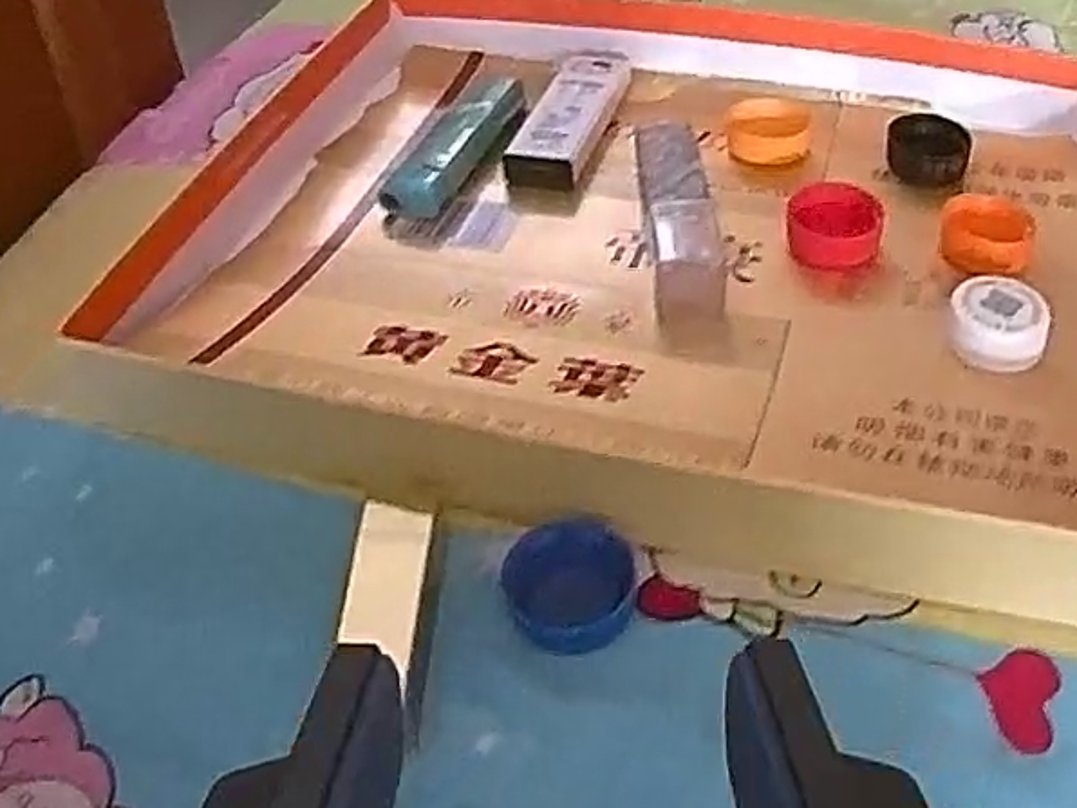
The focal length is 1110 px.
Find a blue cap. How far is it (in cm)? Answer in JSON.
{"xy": [568, 579], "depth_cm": 25.3}
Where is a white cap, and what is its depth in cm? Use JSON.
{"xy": [1000, 326], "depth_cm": 29.1}
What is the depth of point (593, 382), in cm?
29.3
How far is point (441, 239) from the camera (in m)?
0.358
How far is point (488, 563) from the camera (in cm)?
26.5
